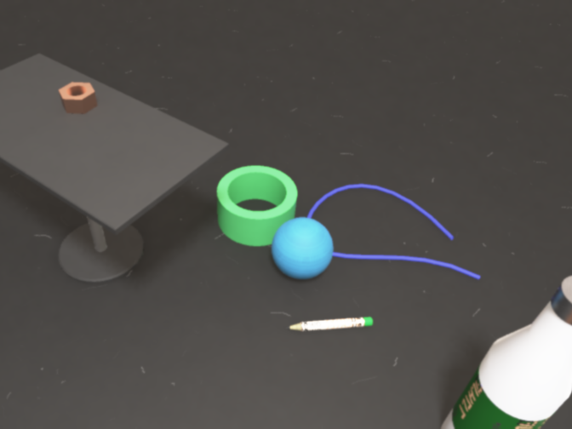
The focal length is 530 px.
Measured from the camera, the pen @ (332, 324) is 58.6cm away.
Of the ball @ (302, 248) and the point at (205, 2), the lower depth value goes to the ball @ (302, 248).
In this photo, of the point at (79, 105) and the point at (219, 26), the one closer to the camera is the point at (79, 105).
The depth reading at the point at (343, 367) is 55.9cm.
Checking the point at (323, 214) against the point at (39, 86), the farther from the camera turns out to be the point at (323, 214).
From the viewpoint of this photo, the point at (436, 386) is 55.2cm away.
